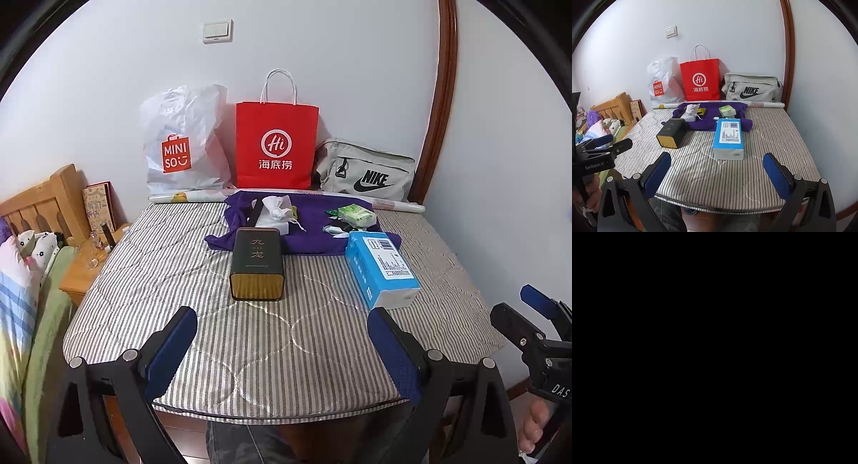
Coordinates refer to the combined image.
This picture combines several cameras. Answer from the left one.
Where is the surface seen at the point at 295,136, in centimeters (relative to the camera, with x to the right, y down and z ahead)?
(3.6, -31.9, 55.8)

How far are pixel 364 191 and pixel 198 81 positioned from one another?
2.086 ft

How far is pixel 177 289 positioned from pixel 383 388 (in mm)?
364

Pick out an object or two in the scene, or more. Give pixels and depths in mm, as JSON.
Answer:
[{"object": "small green packet", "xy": [358, 213], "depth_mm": 449}, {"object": "grey fabric bag", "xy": [364, 172], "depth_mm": 610}, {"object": "stiff red paper bag", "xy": [277, 142], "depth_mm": 569}, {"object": "mattress", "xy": [250, 343], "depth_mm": 289}, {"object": "dark box", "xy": [256, 263], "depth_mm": 324}, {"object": "crumpled white plastic bag", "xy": [182, 142], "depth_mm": 486}]

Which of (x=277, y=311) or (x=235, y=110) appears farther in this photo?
(x=235, y=110)

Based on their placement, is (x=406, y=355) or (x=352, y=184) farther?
(x=352, y=184)

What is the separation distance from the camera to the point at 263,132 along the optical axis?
54.6 cm

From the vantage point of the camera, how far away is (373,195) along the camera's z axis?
639 millimetres

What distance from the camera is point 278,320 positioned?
323 mm

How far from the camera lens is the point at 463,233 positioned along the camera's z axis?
0.577 m

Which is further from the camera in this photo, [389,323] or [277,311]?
[277,311]

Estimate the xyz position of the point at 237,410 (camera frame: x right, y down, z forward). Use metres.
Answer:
(-0.054, 0.198, 0.212)

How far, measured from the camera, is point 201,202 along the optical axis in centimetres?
58.9

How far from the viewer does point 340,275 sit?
408mm

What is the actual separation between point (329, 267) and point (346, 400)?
25.4 cm

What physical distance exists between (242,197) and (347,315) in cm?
38.3

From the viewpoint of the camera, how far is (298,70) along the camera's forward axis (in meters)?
0.510

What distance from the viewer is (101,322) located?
0.873ft
